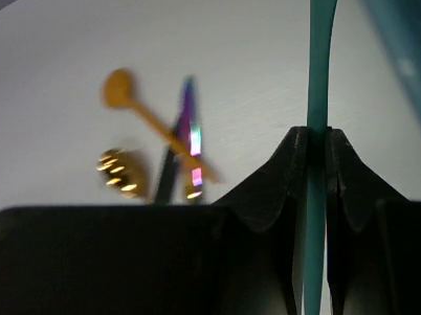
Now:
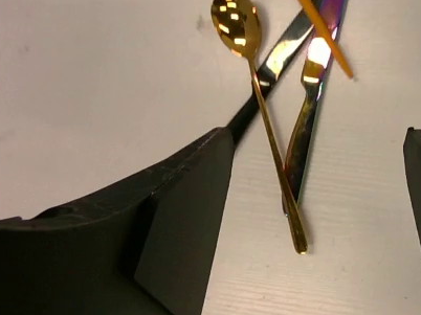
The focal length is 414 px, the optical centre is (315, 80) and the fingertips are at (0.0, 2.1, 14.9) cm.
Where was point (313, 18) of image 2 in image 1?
[176, 147]
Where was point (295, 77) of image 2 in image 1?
[182, 198]
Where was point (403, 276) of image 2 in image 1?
out of view
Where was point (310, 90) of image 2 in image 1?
[195, 201]
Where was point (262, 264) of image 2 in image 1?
out of view
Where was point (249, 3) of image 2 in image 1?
[127, 154]
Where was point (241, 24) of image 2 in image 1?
[127, 172]
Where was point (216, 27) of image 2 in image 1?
[108, 182]
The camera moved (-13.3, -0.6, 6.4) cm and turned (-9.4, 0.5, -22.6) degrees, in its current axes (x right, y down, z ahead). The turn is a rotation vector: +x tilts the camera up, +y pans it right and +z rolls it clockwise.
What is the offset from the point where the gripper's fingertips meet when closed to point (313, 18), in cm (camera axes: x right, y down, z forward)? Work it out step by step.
Same point in image 1: (176, 147)
Lens distortion: small
Without the rotation = (176, 147) rotated by (9.4, -0.5, 22.6) degrees = (170, 21)
Shift in x = 170 − 313 = -143 px
Pixels from centre = 170 − 315 = -145 px
Depth = (focal length × move right − pixels from centre × move ahead) ÷ shift = (414 × (-13.3) − (-145) × 6.4) ÷ (-143) = (-5506.2 − (-928)) ÷ (-143) = -4578.2 ÷ (-143) = 32.0 cm
Right of the camera = (x − centre x) × depth ÷ focal length = (313 − 315) × 32.0 ÷ 414 = -0.2 cm
Down from the camera = (y − centre y) × depth ÷ focal length = (18 − 80) × 32.0 ÷ 414 = -4.8 cm
From the fingertips = (right, down, depth) − fingertips = (-0.2, -4.8, 32.0) − (0.0, 2.1, 14.9) = (-0.2, -6.9, 17.1) cm
If I closed now, would that point be between the fingertips? no
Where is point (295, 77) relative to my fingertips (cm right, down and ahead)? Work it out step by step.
Same point in image 1: (182, 198)
Lens distortion: small
Without the rotation = (182, 198) rotated by (9.4, -0.5, 22.6) degrees = (160, 70)
Shift in x = 160 − 295 = -135 px
Pixels from centre = 160 − 315 = -155 px
Depth = (focal length × move right − pixels from centre × move ahead) ÷ shift = (414 × (-13.3) − (-155) × 6.4) ÷ (-135) = (-5506.2 − (-992)) ÷ (-135) = -4514.2 ÷ (-135) = 33.4 cm
Right of the camera = (x − centre x) × depth ÷ focal length = (295 − 315) × 33.4 ÷ 414 = -1.6 cm
Down from the camera = (y − centre y) × depth ÷ focal length = (77 − 80) × 33.4 ÷ 414 = -0.2 cm
From the fingertips = (right, down, depth) − fingertips = (-1.6, -0.2, 33.4) − (0.0, 2.1, 14.9) = (-1.6, -2.3, 18.5) cm
If I closed now, would that point be between the fingertips? no
